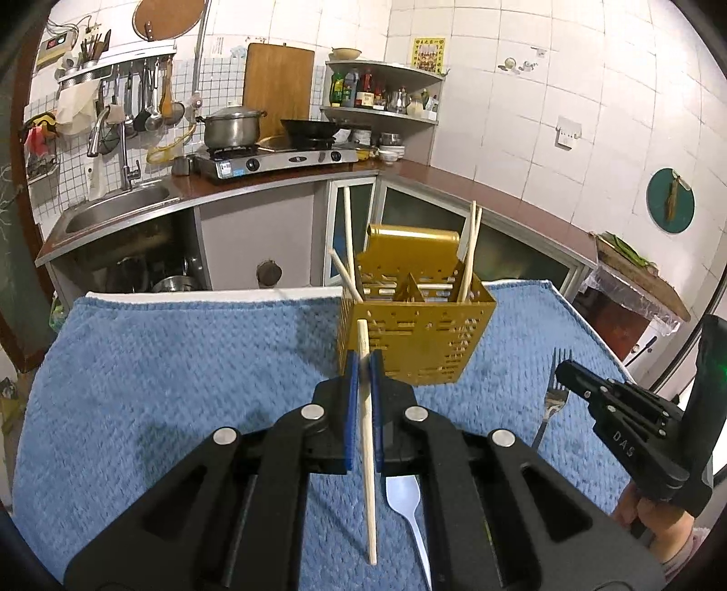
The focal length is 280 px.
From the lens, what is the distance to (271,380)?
299mm

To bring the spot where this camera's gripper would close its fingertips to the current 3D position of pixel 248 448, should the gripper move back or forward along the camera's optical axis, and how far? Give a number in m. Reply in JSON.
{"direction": "back", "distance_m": 0.064}

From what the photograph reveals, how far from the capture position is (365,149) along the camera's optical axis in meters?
1.426

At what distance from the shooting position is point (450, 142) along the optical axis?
1.540 metres

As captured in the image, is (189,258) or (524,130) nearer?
(189,258)

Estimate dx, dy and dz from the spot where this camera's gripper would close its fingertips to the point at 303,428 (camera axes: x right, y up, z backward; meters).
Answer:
(-0.017, -0.005, 0.059)

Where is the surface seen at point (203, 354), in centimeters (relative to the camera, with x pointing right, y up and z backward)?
(-20.1, -8.2, -30.7)

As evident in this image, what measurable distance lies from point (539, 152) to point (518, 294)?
119.6 cm

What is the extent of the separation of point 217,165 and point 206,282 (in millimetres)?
439

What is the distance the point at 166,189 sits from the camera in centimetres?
83.1

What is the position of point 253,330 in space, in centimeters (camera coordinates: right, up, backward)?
(-14.7, -5.5, -35.7)

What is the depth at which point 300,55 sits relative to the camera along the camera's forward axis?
3.782 ft

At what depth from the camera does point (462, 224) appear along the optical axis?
112.5 cm

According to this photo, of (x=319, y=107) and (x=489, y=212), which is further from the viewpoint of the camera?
(x=319, y=107)

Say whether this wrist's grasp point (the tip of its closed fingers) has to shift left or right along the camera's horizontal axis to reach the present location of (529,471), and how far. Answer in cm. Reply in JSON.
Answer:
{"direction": "right", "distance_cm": 4.4}

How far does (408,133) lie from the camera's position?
1705 mm

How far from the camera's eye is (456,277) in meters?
0.327

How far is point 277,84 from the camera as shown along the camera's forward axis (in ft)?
3.873

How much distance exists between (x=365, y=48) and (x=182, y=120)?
51.69 inches

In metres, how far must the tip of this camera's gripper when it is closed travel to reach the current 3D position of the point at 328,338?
0.245

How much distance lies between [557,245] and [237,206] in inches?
47.42

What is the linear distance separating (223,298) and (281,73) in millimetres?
1431

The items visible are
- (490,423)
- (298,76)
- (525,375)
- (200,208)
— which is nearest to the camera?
(490,423)

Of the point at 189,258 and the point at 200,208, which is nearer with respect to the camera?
the point at 200,208

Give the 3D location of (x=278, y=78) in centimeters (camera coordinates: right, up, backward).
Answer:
(-45.9, 115.4, -116.2)

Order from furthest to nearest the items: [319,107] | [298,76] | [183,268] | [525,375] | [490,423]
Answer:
[319,107], [298,76], [183,268], [525,375], [490,423]

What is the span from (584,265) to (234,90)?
1.753 m
